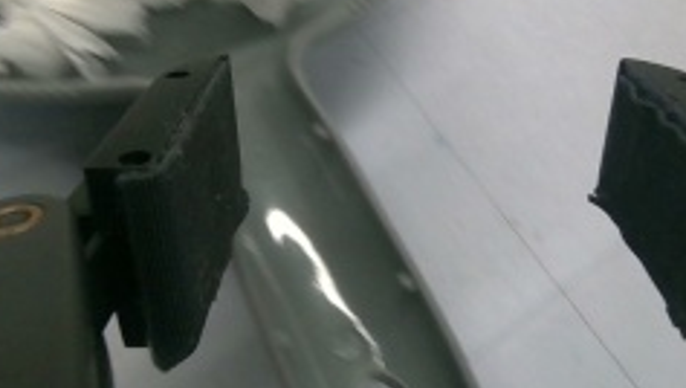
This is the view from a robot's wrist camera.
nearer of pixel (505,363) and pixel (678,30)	pixel (505,363)
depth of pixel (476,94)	6.9 inches
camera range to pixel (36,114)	6.1 inches
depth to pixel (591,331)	5.8 inches
